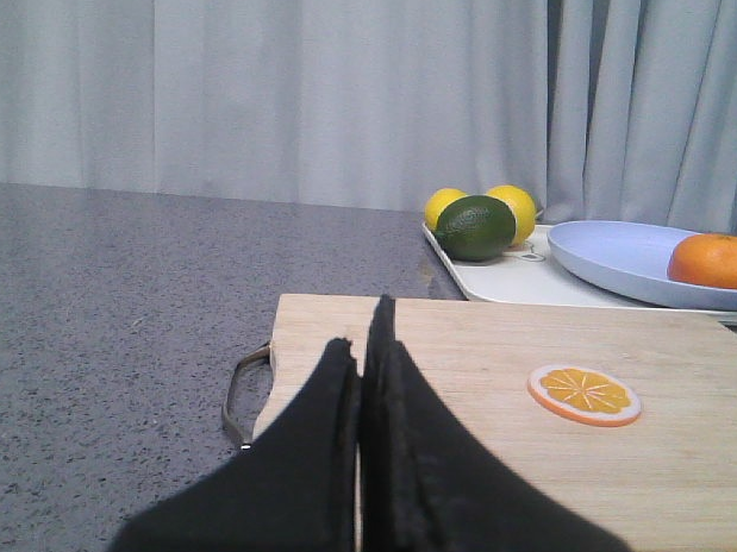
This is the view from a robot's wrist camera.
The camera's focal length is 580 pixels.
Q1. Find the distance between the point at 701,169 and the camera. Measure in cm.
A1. ~79.8 cm

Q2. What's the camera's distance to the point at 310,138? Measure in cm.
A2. ~74.3 cm

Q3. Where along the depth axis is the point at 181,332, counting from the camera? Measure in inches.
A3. ~15.1 in

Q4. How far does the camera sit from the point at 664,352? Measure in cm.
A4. ~38.1 cm

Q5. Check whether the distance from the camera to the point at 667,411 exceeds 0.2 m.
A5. Yes

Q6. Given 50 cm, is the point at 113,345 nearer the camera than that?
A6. Yes

